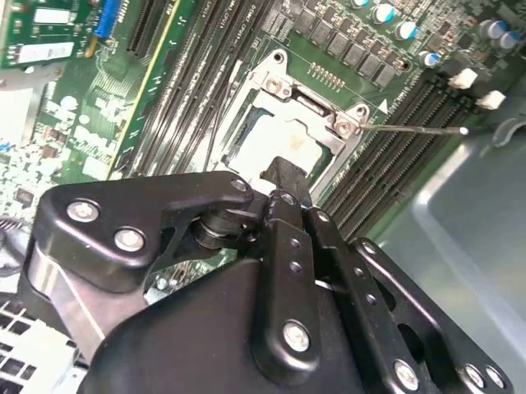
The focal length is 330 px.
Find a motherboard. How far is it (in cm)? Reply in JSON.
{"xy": [170, 86], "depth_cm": 18.2}
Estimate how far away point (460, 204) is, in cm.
18.0
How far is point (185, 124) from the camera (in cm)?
19.3
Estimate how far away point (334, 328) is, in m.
0.078
